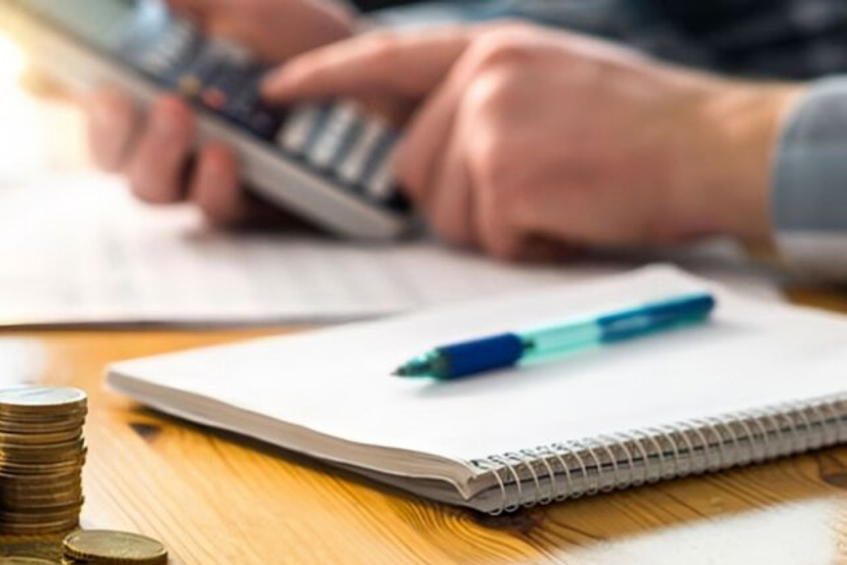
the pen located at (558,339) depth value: 776 millimetres
